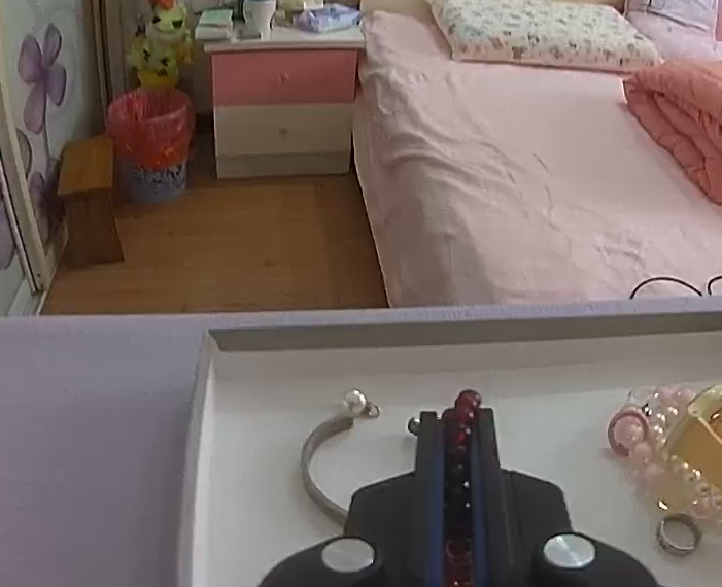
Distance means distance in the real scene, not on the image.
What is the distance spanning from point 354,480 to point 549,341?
0.130 metres

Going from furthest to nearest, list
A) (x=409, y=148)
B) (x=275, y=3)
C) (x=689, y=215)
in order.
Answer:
(x=275, y=3)
(x=409, y=148)
(x=689, y=215)

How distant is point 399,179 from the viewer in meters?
1.307

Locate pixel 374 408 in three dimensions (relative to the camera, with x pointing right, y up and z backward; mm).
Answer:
(6, -56, -307)

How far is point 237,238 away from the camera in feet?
5.607

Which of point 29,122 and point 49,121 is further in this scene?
point 49,121

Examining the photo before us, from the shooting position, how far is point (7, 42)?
1.205 meters

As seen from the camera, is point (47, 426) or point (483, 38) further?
point (483, 38)

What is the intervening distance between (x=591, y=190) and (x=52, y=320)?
1.022 metres

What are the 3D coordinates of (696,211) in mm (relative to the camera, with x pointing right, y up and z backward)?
(654, 161, -1110)

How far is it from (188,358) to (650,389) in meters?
0.251

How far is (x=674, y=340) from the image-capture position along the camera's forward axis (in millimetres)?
335

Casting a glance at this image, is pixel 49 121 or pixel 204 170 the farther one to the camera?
pixel 204 170

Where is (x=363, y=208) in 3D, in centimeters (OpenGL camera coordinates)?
(0.4, 24.8, -184.7)

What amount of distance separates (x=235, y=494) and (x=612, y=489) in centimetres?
17.4

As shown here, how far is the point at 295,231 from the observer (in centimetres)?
174.0

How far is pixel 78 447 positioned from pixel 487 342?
21.6 cm

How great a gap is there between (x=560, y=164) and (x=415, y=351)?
100.6 centimetres

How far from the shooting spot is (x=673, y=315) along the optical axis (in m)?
0.331

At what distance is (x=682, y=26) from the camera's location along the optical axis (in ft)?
6.133

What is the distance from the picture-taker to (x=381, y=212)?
4.788 ft

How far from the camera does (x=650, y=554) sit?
0.242 metres

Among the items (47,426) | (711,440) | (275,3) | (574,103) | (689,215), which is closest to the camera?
(711,440)
